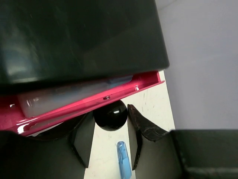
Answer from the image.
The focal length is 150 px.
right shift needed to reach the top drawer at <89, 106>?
No.
